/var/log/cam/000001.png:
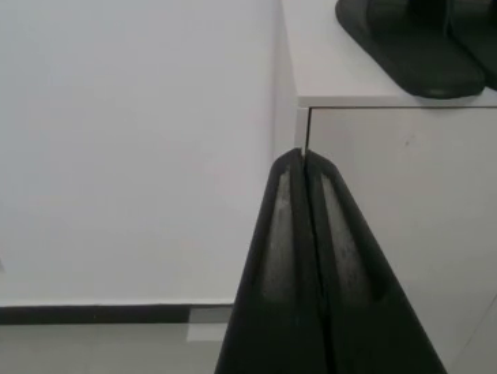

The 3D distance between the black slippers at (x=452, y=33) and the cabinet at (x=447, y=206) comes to 14.5 cm.
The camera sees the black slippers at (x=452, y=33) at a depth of 35.5 cm.
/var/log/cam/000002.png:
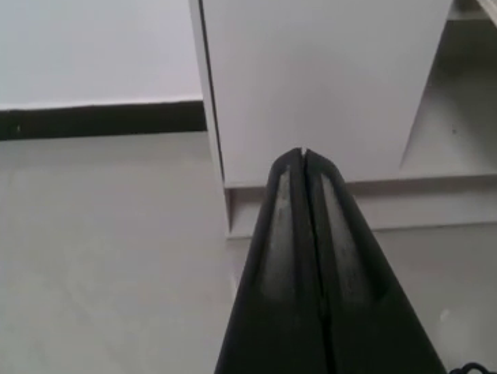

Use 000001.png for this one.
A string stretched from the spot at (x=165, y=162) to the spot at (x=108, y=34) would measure 19.8 cm.
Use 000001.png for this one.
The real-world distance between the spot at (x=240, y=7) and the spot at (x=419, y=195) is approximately 31.0 cm.
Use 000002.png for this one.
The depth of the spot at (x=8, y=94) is 72.7 cm.
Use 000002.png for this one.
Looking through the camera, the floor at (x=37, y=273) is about 63.8 cm away.
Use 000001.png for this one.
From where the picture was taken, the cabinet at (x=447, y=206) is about 37.7 cm away.
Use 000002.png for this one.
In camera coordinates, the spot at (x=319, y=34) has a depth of 40.2 cm.
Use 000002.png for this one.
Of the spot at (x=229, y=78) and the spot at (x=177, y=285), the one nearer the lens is the spot at (x=229, y=78).
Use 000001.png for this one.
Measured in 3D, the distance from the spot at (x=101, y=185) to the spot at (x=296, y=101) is 46.8 cm.
